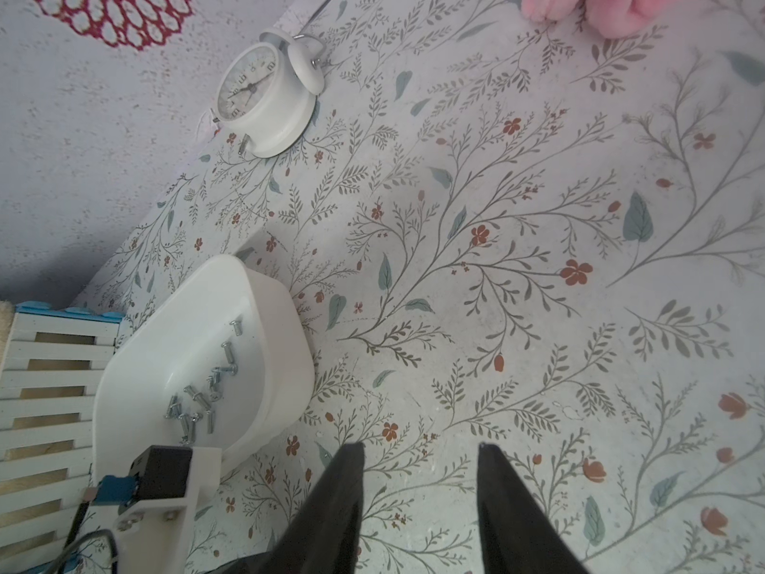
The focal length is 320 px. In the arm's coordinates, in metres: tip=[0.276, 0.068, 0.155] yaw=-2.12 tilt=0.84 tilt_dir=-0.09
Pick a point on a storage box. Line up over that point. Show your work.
Storage box: pixel (281, 342)
Spot straight below the gripper: (514, 413)
Offset right in the picture ≈ -0.174 m
Offset up in the picture ≈ 0.046 m
Picture right, in the arm's axes = (cos(yaw), sin(yaw)) = (cos(-2.12), sin(-2.12)) = (-0.522, -0.853)
Picture up, in the arm's axes = (-sin(yaw), cos(yaw)) = (0.853, -0.522)
Move = offset right * picture right + offset up * picture up = -0.174 * (-0.522, -0.853) + 0.046 * (0.853, -0.522) = (0.130, 0.124) m
Goal = tip + move = (0.276, 0.068) + (0.130, 0.124) = (0.406, 0.192) m
Length of the move = sqrt(0.130^2 + 0.124^2) = 0.180 m
Lined up already (within 0.02 m)? 0.180 >= 0.02, so no
